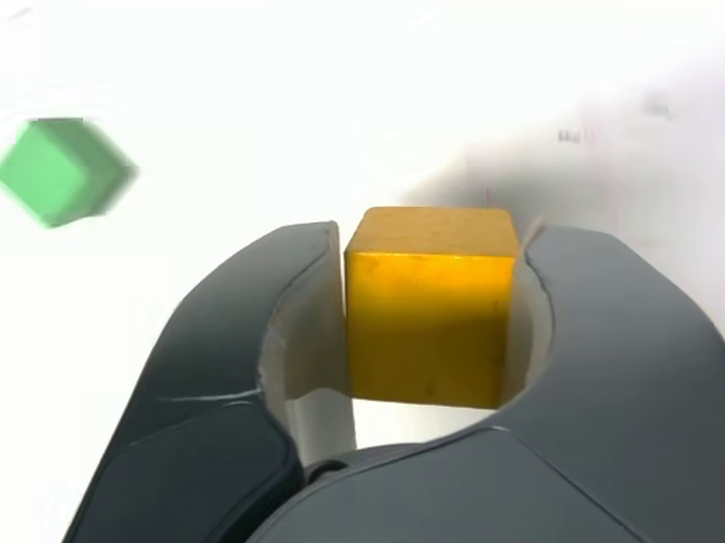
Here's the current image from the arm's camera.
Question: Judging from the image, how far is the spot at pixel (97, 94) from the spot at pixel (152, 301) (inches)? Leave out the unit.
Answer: 4.7

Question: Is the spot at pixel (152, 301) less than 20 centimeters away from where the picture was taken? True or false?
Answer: false

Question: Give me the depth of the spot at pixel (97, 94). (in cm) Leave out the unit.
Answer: 29.4

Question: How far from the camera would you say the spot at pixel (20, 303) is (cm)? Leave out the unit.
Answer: 33.5

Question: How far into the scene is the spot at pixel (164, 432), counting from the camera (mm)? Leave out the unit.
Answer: 74

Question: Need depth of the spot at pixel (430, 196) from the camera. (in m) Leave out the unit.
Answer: 0.289

